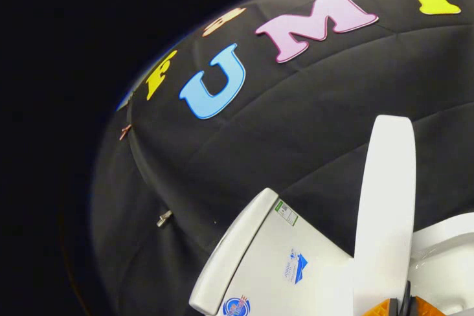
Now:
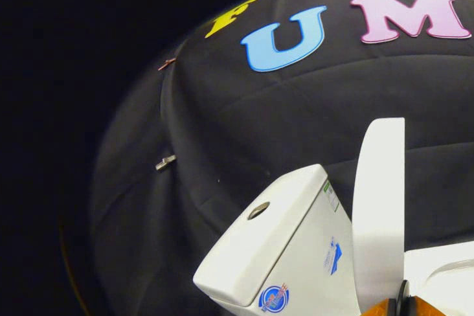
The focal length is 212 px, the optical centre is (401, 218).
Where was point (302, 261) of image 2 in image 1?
[260, 274]
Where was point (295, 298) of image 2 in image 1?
[257, 307]
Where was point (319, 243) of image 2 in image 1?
[276, 257]
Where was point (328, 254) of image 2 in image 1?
[289, 265]
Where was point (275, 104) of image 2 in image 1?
[231, 142]
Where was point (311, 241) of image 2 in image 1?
[266, 256]
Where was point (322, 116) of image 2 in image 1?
[272, 139]
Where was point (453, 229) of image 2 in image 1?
[444, 212]
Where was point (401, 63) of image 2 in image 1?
[322, 68]
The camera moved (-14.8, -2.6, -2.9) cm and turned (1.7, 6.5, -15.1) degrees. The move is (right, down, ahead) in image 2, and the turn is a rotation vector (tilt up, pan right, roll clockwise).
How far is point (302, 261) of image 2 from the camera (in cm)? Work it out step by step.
In image 1: (260, 274)
Lens distortion: too large to triangulate
Depth by eye ≈ 29.2 cm
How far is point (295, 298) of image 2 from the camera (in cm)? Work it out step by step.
In image 1: (257, 307)
Lens distortion: too large to triangulate
Depth by eye ≈ 25.4 cm
